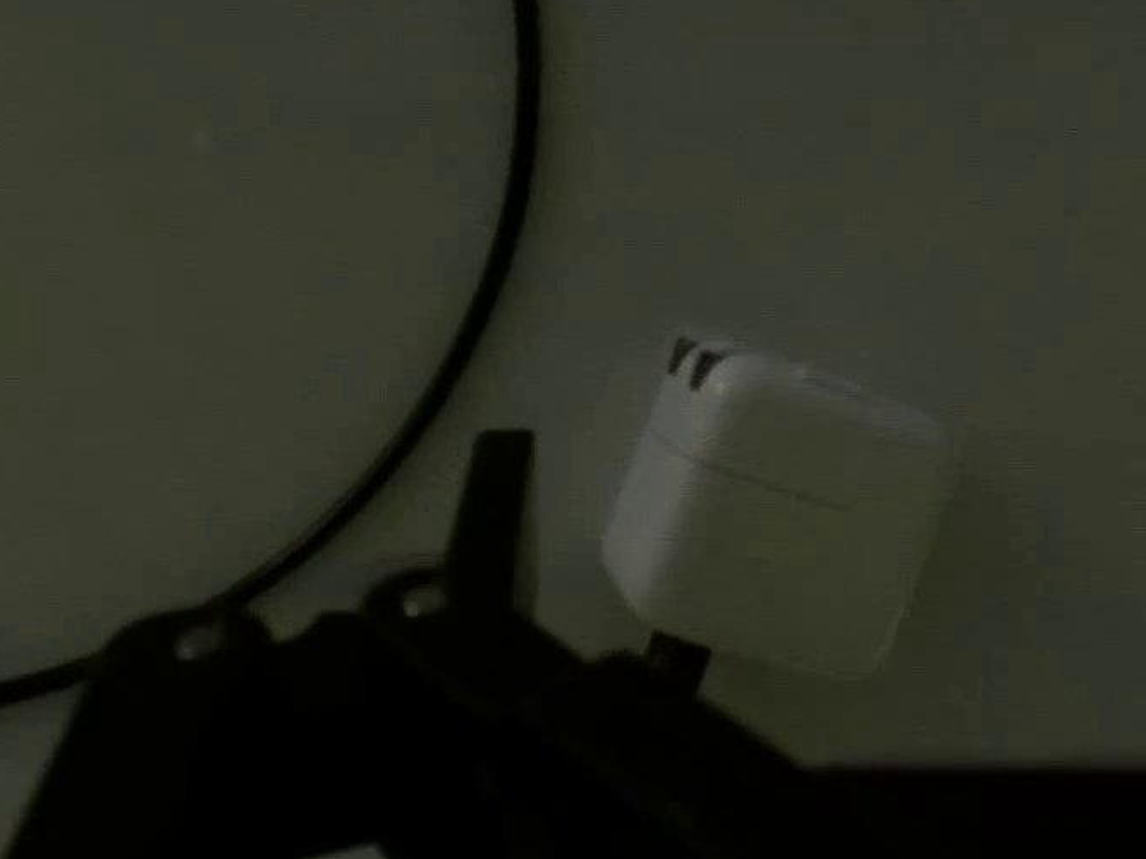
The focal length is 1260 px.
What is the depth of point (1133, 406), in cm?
23.8
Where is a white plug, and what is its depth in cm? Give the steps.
Location: (784, 490)
Edge pixels: (726, 652), (826, 374)
Span in pixels = sqrt((826 - 726)^2 + (652 - 374)^2) = 295 px
Actual span: about 4.5 cm
Depth = focal length * actual span / span in pixels = 1260 * 4.5 / 295 = 19.2 cm
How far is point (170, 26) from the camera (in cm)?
18.9
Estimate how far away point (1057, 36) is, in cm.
22.4
